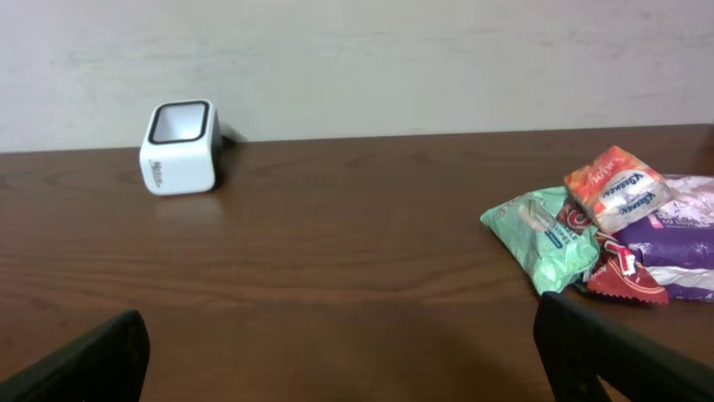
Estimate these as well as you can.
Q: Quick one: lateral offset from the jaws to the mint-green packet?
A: right 7.0 inches
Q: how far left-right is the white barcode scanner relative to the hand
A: left 7.3 inches
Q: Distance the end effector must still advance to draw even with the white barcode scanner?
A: 14.7 inches
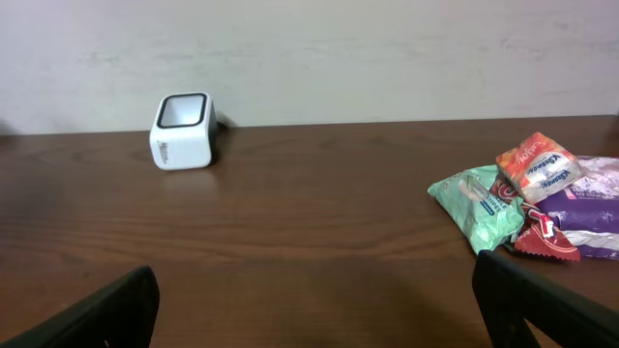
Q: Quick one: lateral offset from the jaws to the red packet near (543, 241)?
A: right 8.3 inches
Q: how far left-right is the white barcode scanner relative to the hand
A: left 7.3 inches
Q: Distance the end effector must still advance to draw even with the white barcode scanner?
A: 14.8 inches
